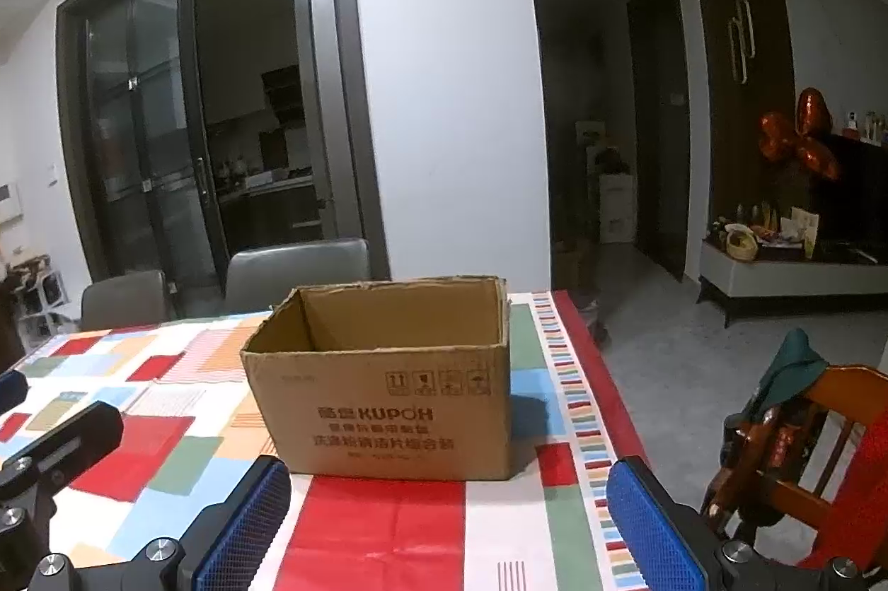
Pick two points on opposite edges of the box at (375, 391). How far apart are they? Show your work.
Actual size ≈ 20.6 cm
Opposite edges: (374, 282), (376, 477)
Apparent size = √((376 - 374)² + (477 - 282)²) = 195 px
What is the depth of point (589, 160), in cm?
345.3
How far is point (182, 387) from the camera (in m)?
0.606
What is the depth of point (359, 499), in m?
0.391
